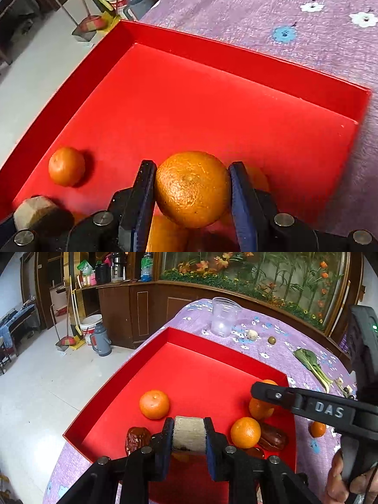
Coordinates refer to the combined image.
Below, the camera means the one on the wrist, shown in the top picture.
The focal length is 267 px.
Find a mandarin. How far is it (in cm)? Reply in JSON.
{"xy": [193, 189], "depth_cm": 10.0}
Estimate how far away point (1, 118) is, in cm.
211.5
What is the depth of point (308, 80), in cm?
15.4
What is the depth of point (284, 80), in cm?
17.0
